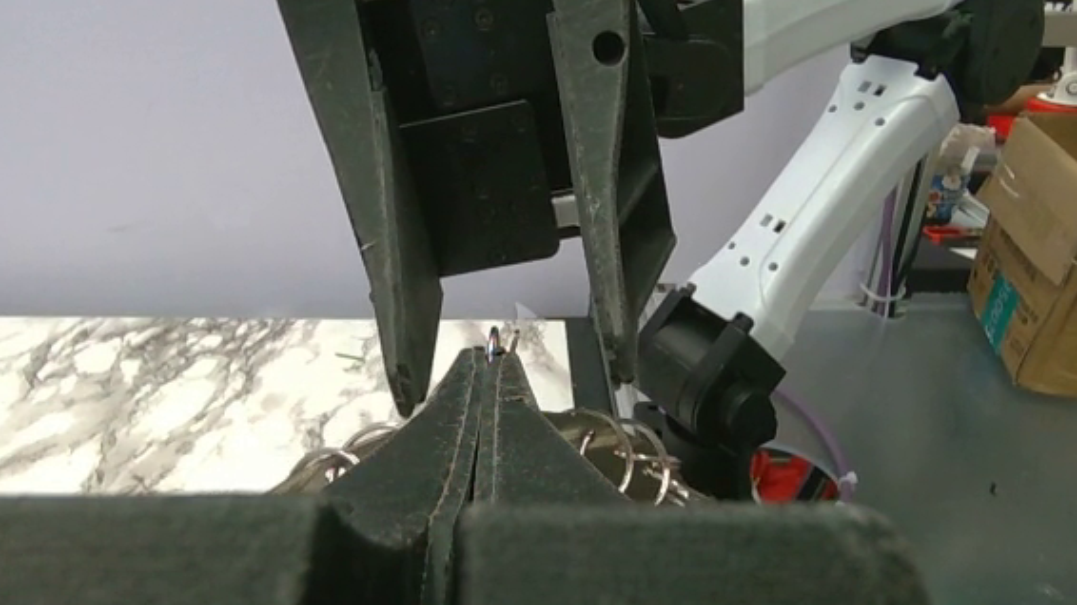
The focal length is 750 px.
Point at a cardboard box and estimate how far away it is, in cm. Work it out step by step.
Pixel: (1047, 282)
Edges: (1047, 117), (1047, 392)
Size in pixels = 392 - 117 = 275 px
Actual size ≈ 24.3 cm
Distance from the camera = focal length * actual size / size in pixels = 750 * 24.3 / 275 = 66.3 cm
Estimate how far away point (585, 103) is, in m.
0.18
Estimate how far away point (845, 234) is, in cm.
45.3
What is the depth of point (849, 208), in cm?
44.5
